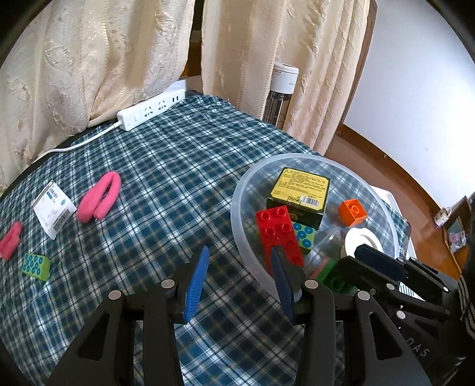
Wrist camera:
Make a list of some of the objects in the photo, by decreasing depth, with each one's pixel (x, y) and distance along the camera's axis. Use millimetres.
1. white power strip: [129, 118], 304 mm
2. clear plastic bowl: [250, 194], 235 mm
3. orange toy block: [352, 213], 208 mm
4. yellow and black box: [304, 194], 192 mm
5. pink foam loop: [98, 200], 186 mm
6. green toy block: [305, 235], 185 mm
7. red toy block: [274, 225], 170 mm

